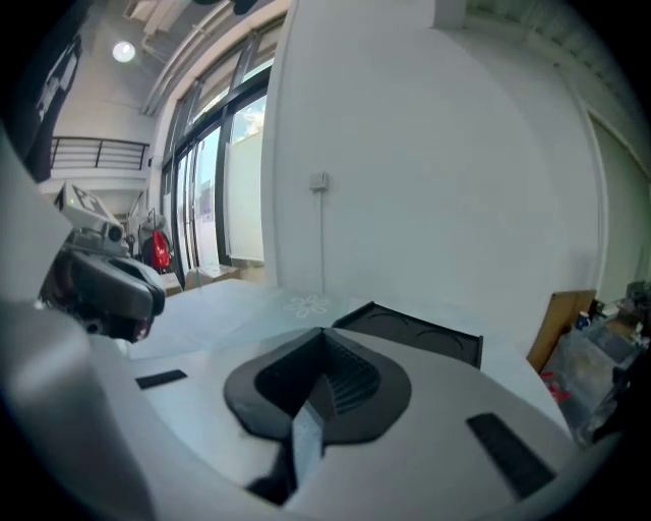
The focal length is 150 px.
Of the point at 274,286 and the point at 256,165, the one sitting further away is the point at 256,165.
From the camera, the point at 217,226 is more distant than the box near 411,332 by one hundred twenty-four centimetres.
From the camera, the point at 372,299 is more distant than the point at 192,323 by thirty-four centimetres.
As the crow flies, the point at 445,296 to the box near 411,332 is fifty centimetres.
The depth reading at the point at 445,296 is fifty-eight centimetres.
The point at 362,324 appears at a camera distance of twenty-nine centimetres.
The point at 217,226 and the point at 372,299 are one hundred seventy-two centimetres apart.
